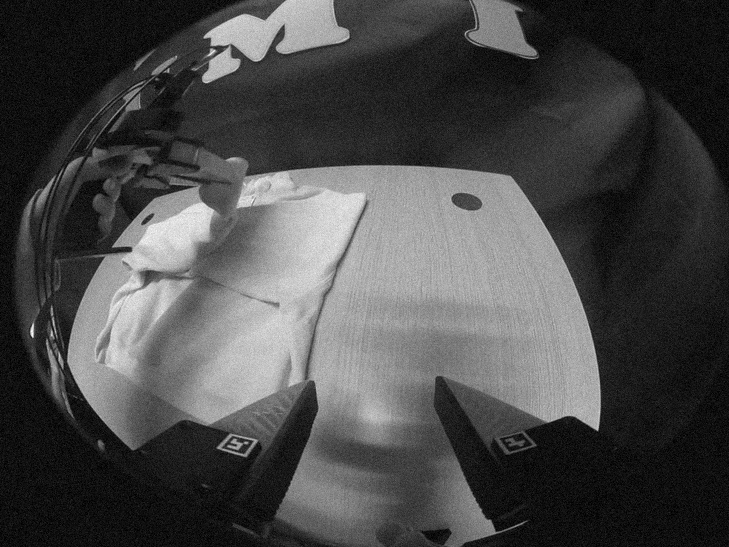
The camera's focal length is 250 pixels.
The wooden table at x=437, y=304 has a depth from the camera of 267 mm.
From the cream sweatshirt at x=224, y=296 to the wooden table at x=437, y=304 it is 274 mm.
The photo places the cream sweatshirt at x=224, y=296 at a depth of 289 mm.
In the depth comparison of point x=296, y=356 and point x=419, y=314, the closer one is point x=296, y=356.
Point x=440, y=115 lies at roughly 395 mm from the camera.
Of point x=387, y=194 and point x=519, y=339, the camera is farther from point x=387, y=194.
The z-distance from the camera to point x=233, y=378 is 217 mm.
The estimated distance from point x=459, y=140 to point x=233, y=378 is 627 mm.
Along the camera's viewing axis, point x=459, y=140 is 436 mm out.
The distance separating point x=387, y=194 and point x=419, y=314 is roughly 278 mm.
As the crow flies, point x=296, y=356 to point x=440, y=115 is 552 mm.
